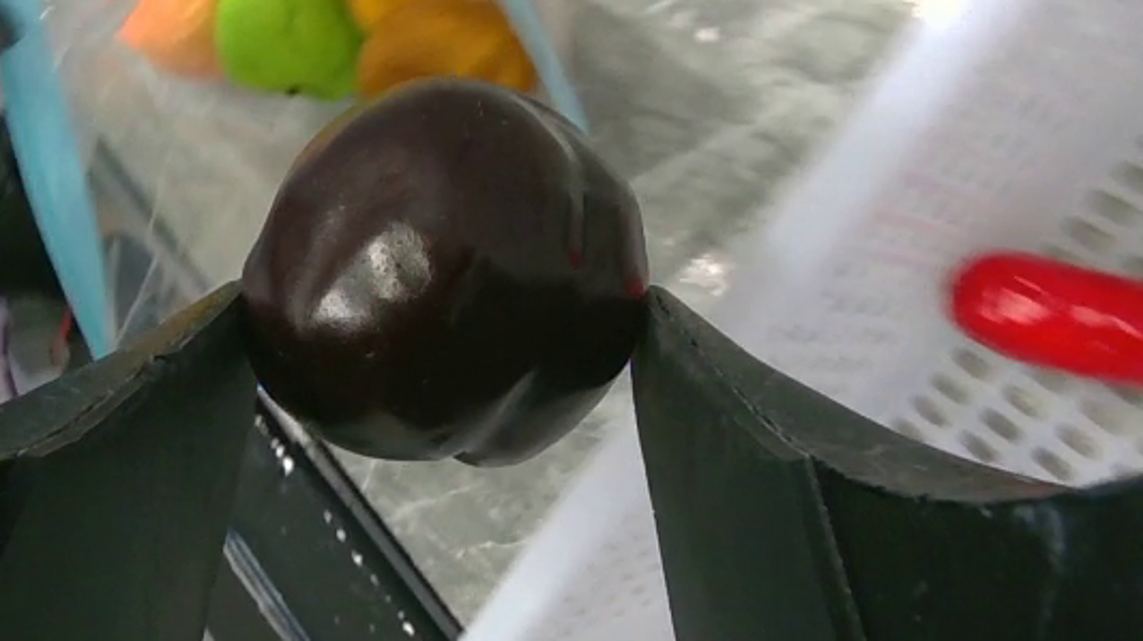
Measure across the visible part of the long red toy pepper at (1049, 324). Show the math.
Physical size ≈ 2.6 cm
Edge pixels: (1040, 365), (1064, 265)
Apparent size = √((1064 − 1040)² + (365 − 265)²) = 103 px
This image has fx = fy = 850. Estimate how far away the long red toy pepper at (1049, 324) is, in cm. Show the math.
Distance from the camera = focal length × physical size / apparent size = 850 × 2.6 / 103 = 21.5 cm
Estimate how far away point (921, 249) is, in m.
0.204
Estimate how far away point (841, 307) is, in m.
0.198
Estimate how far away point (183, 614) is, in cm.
10.7
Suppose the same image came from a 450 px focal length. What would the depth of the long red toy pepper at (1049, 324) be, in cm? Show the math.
Distance from the camera = focal length × physical size / apparent size = 450 × 2.6 / 103 = 11.4 cm
